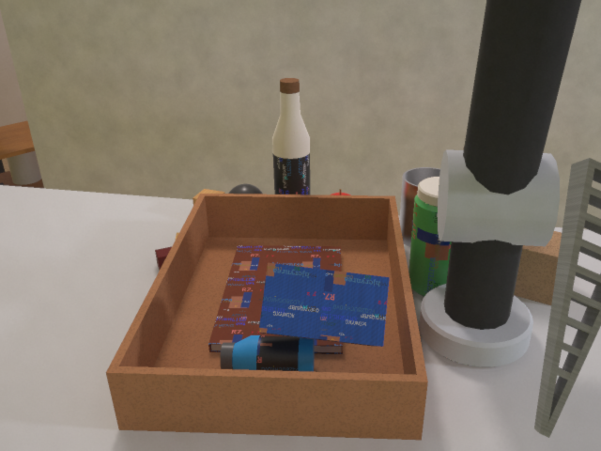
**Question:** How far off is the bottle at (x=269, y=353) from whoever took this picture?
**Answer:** 61.3 centimeters

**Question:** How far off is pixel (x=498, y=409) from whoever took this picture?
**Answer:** 59.6 centimeters

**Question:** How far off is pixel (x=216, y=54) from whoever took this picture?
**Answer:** 128.3 centimeters

